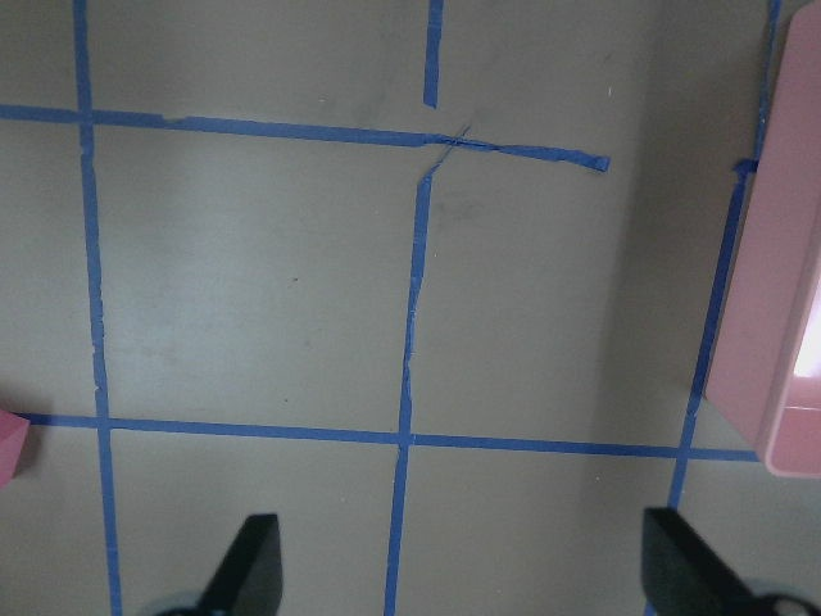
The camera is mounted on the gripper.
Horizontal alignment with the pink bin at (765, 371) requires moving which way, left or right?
Looks like right.

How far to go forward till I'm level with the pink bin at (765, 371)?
0.249m forward.

